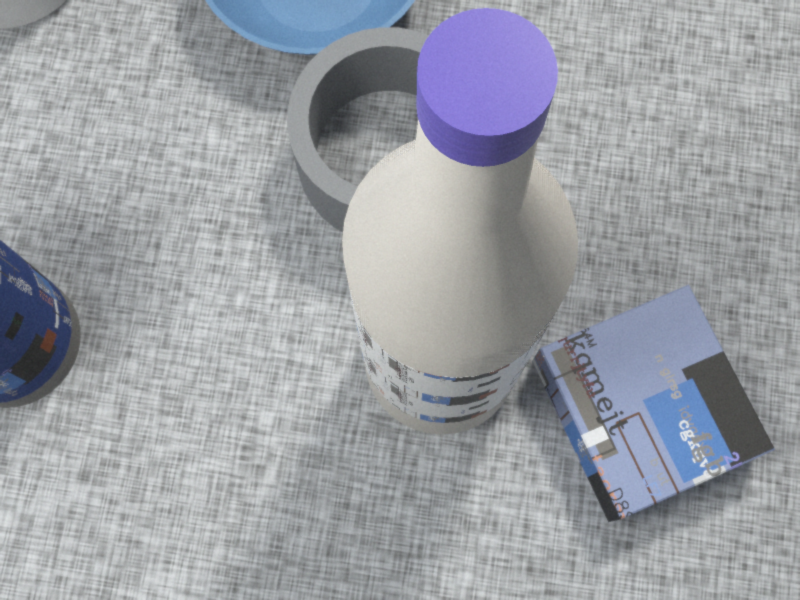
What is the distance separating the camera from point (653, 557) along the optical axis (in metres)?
0.48

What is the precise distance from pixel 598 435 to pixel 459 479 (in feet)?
0.23

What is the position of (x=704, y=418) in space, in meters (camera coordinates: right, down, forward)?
(0.140, 0.054, 0.469)

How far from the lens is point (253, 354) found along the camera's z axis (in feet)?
1.67

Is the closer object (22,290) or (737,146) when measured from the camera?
(22,290)

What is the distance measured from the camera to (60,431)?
50.1 centimetres

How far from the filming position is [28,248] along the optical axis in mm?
525

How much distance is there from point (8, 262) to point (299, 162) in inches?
5.47

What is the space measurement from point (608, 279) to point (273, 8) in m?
0.23

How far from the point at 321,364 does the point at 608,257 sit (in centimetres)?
15.6

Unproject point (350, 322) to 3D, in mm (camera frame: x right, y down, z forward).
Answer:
(-25, 11, 514)

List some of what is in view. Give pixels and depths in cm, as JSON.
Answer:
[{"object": "bottle", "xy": [462, 230], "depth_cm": 27.2}]

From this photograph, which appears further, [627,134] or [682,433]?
[627,134]

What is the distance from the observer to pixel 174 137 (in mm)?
541

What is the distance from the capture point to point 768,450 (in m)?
0.47

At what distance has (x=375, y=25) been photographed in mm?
538

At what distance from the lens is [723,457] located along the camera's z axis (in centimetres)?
46.5

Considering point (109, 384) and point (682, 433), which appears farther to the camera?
point (109, 384)
